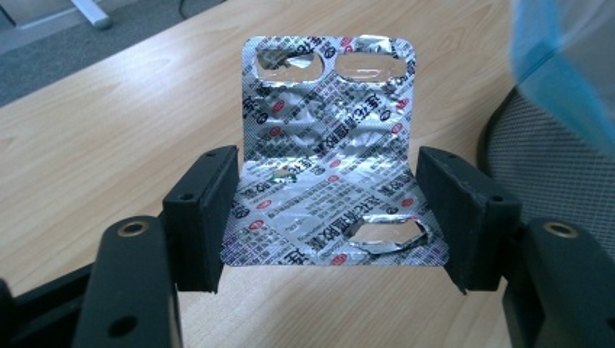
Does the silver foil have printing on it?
Yes, it does.

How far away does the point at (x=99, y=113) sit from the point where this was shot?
Looks like 27.2 centimeters.

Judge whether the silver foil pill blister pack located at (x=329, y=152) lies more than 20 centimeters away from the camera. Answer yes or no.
No

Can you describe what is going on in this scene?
Two black gripper jaws are on either side of a bent sheet of silver foil packaging with printed text and several torn openings. Beneath it is a light wood-grain surface, with a dark textured object and something translucent with a blue edge on the right. A grey floor is visible in the upper left corner.

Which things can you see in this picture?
I can see a silver foil blister pack, two black gripper jaws, a wood-grain surface, a dark textured object, something translucent and blue, and a grey floor.

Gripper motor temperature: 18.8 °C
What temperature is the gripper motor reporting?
The gripper motor is reporting 18.8 °C.

